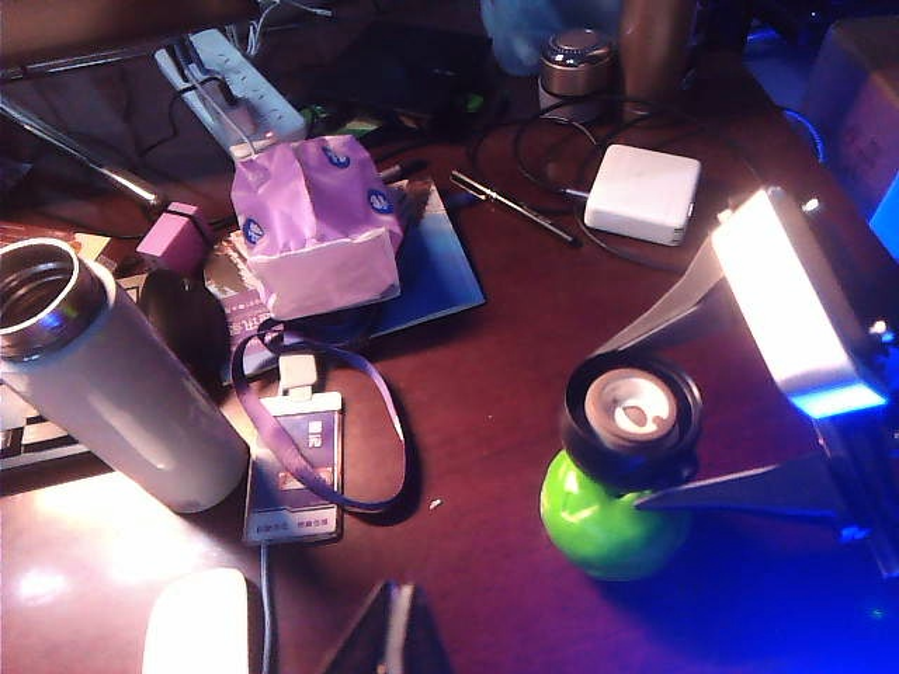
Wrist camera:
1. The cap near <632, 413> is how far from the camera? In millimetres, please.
298 mm
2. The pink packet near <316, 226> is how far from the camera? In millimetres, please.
434 mm
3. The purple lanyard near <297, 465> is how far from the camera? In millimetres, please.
425 mm
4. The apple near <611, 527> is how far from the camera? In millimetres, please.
327 mm
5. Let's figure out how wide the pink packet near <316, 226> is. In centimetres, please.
12.1 cm
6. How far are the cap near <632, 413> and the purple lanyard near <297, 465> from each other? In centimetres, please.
23.3 cm
